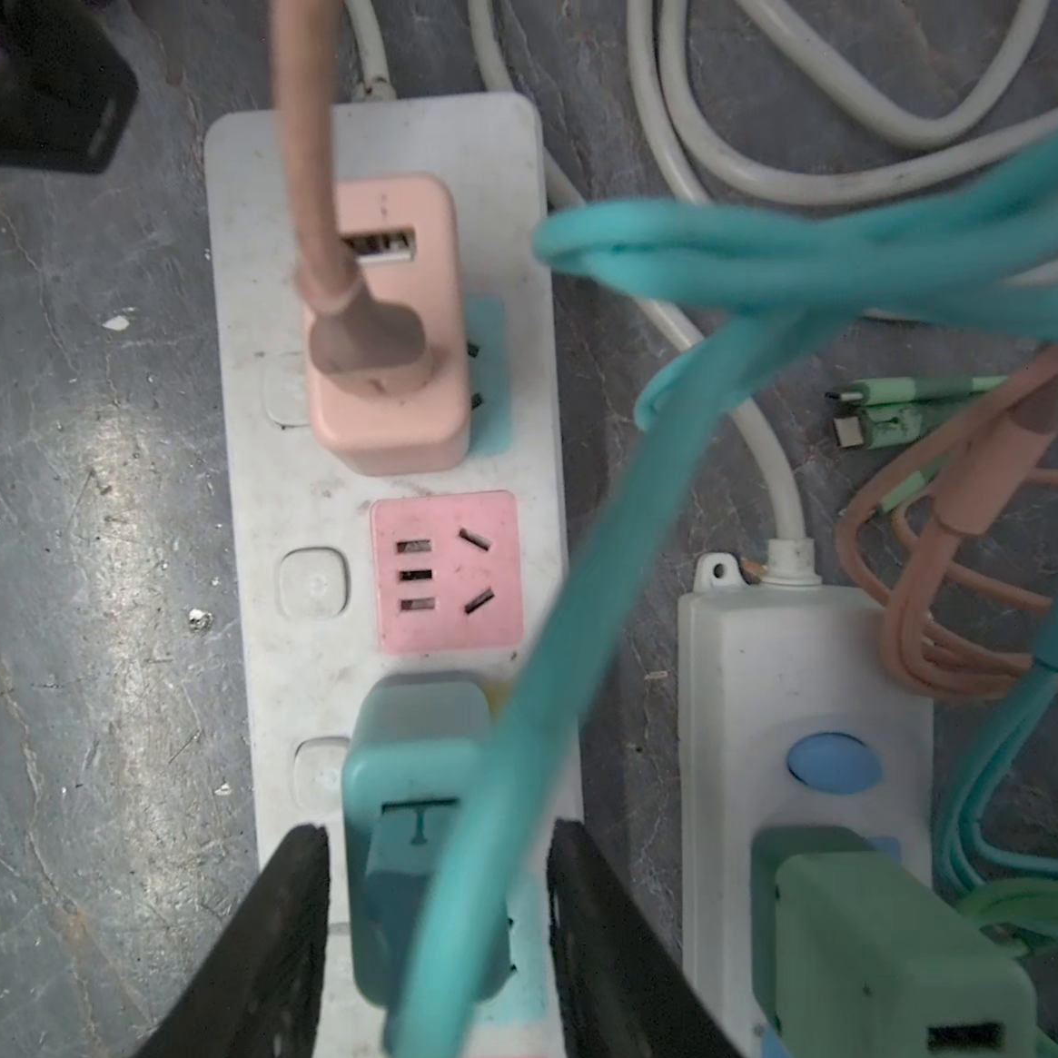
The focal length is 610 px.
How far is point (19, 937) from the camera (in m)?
0.175
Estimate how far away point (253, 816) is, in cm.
17.5
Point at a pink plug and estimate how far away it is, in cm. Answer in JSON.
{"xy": [392, 433], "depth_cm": 10.6}
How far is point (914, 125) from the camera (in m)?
0.165
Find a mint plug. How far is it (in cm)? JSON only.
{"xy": [884, 980], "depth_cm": 10.2}
